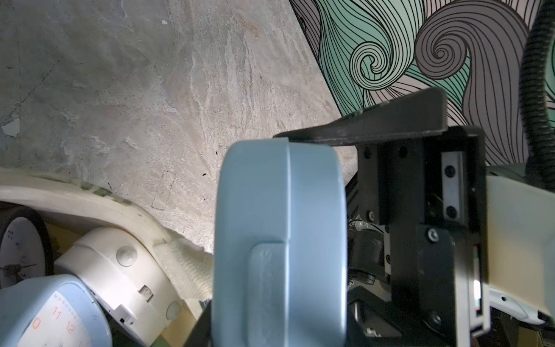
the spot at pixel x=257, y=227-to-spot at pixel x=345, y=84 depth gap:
620 mm
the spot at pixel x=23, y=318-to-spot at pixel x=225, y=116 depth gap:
319 mm
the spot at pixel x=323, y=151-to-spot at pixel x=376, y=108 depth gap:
36 mm
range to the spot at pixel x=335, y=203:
80 mm
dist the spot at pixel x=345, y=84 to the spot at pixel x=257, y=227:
693 mm
